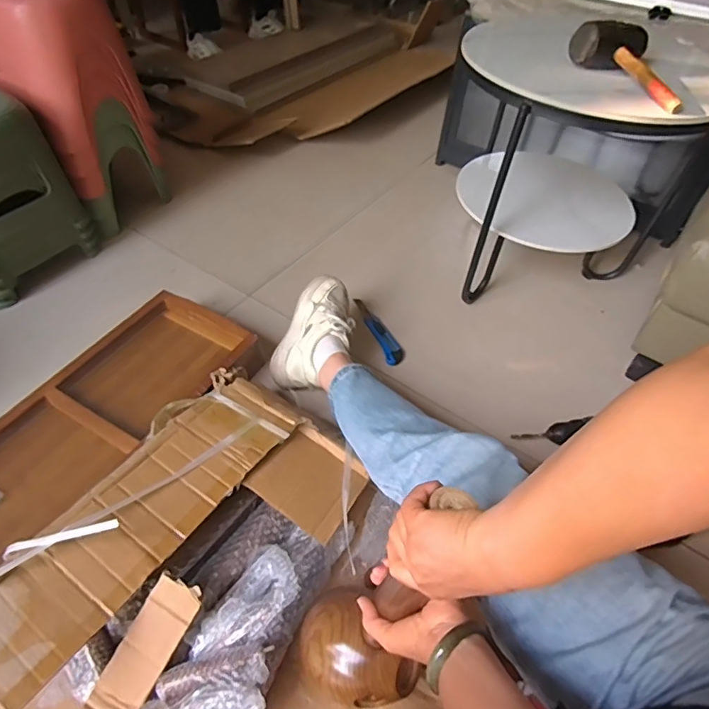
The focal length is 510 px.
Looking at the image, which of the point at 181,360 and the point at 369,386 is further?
the point at 181,360

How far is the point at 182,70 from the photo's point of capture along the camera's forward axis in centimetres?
193.5

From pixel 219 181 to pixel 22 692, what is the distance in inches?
51.21

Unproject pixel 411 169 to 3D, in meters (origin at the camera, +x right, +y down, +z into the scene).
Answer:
(0.178, -0.582, 1.594)

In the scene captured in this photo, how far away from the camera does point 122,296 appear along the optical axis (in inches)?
45.07

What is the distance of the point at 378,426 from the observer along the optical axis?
740 millimetres

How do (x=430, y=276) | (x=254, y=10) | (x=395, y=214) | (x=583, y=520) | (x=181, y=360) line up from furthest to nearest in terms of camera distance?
1. (x=254, y=10)
2. (x=395, y=214)
3. (x=430, y=276)
4. (x=181, y=360)
5. (x=583, y=520)

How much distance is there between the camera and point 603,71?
879 millimetres

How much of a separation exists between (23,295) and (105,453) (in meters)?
0.55

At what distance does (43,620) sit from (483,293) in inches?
40.30

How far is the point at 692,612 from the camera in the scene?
1.557 feet

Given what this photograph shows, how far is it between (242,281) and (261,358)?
28.3cm

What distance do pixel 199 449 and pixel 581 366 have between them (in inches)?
30.90

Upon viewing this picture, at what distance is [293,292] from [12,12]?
77.9cm

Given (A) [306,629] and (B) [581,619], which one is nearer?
(B) [581,619]

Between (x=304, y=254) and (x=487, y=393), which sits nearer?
(x=487, y=393)

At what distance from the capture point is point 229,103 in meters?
1.74

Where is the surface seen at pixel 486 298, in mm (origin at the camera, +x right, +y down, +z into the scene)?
(309, -133, 1207)

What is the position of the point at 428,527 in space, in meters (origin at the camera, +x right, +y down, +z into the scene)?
(0.058, 0.136, 0.407)

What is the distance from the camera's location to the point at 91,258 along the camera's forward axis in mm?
1207

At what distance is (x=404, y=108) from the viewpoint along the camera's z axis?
1844mm

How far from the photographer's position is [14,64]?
3.298 ft

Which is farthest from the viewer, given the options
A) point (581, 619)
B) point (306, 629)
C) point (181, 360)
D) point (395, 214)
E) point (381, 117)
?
point (381, 117)
